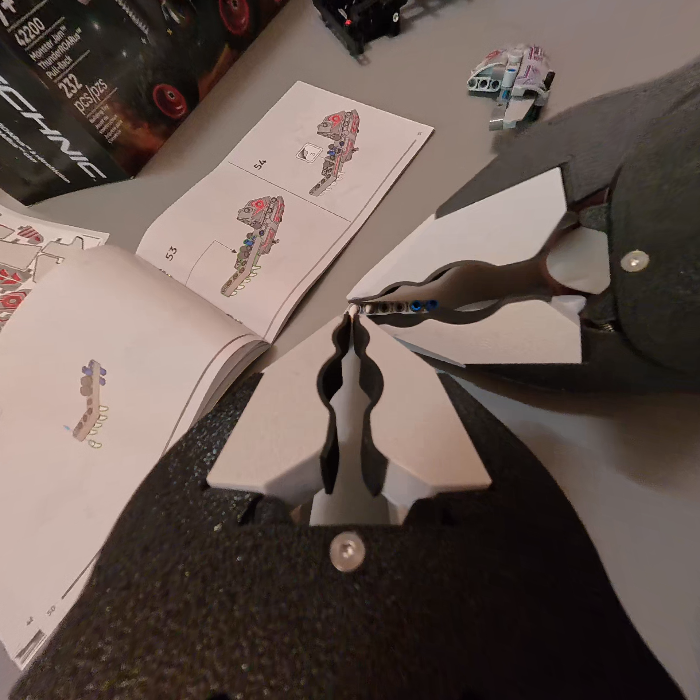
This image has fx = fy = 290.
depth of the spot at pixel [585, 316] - 10.4 cm
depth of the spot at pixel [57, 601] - 14.6 cm
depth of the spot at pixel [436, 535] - 5.2 cm
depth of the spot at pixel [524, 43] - 23.1 cm
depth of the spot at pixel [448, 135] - 21.2 cm
